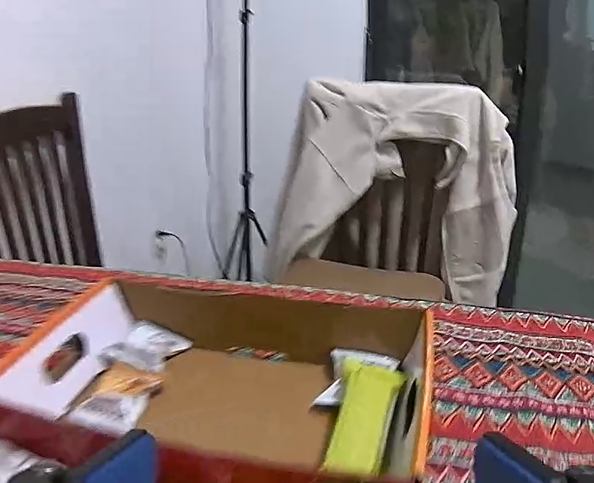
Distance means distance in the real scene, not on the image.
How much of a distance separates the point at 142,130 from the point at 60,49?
1.341 ft

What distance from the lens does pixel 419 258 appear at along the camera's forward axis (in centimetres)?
130.3

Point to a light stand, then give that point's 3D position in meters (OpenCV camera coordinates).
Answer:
(246,30), at (-0.170, -0.698, 1.730)

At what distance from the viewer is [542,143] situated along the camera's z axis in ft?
7.060

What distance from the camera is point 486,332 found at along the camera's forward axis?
58.3 cm

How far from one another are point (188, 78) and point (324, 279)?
2.832 ft

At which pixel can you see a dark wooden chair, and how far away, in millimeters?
(27,186), 1079 millimeters

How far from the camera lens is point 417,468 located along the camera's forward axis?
0.288 metres

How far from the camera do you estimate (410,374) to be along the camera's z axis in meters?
0.443

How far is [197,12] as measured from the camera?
169.0 cm

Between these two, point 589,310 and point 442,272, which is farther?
point 589,310

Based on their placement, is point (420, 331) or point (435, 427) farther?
point (420, 331)

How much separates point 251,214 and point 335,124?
750mm

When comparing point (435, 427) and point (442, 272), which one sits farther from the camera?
point (442, 272)

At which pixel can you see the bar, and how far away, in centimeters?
(364, 415), 40.5 centimeters

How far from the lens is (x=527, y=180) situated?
1982 mm

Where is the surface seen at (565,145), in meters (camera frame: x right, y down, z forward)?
(1.131, -0.436, 2.137)

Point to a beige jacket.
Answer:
[390, 172]

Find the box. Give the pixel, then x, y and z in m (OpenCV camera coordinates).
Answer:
[41,366], at (-0.219, 0.101, 0.428)

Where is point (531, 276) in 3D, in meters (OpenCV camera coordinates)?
(0.987, 0.129, 2.187)

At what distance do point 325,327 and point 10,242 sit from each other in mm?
806
